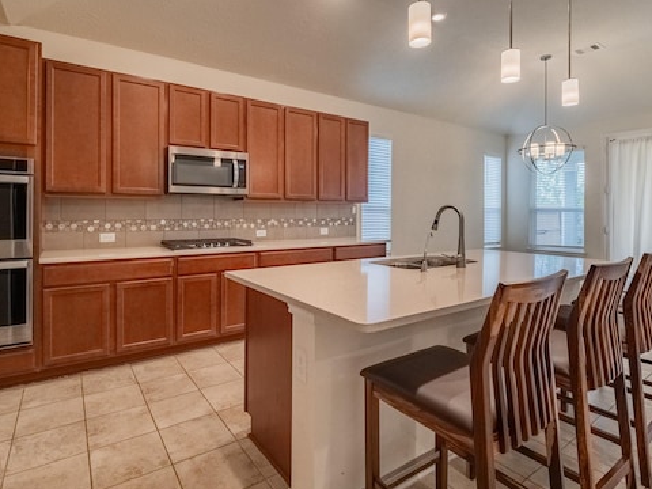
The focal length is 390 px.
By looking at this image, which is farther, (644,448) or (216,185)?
(216,185)

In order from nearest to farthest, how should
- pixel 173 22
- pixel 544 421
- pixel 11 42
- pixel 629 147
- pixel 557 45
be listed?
1. pixel 544 421
2. pixel 11 42
3. pixel 173 22
4. pixel 557 45
5. pixel 629 147

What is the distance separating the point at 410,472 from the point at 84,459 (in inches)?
62.8

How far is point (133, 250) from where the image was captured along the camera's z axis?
10.7 feet

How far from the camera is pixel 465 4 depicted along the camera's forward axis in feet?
10.7

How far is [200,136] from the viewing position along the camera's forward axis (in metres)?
3.50

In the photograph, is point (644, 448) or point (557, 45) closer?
point (644, 448)

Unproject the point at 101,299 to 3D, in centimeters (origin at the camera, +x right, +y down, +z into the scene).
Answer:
(-169, 40, 291)

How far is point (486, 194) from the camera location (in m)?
6.85

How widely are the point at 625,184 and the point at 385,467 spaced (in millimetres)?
5802

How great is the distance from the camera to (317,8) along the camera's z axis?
321 centimetres

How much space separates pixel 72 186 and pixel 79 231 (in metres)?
0.51

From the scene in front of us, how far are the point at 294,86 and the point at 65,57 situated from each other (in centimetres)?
224

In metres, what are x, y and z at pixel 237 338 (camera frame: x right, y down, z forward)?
(-0.84, 0.87, 3.69)

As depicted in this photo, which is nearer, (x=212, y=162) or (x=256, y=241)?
(x=212, y=162)

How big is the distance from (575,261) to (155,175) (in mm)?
3258

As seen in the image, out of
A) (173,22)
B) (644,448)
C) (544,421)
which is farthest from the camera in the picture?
(173,22)

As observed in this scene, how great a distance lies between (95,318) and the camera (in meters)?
2.90

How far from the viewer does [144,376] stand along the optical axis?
2937 millimetres

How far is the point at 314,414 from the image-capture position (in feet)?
5.08

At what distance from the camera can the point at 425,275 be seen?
2054 mm

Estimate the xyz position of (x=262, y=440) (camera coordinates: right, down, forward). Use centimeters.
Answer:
(-32, 99, 205)

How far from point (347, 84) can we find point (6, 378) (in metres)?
4.15
